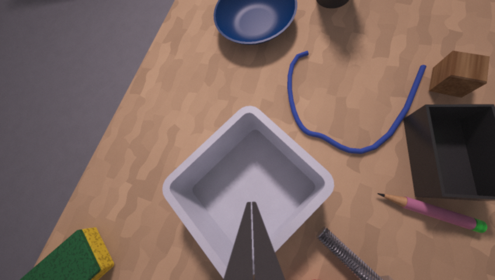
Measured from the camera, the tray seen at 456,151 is 22.2 cm away.
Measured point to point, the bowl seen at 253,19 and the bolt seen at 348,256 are 33.9 cm apart.
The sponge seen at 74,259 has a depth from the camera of 23.2 cm.
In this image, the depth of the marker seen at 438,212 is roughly 20.1 cm.
